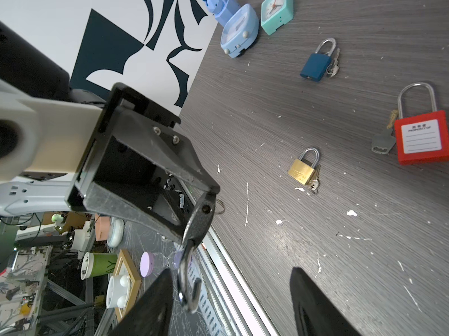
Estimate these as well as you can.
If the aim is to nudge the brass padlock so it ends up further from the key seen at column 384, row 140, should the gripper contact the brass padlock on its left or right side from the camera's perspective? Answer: right
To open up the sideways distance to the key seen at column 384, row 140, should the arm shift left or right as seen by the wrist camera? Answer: left
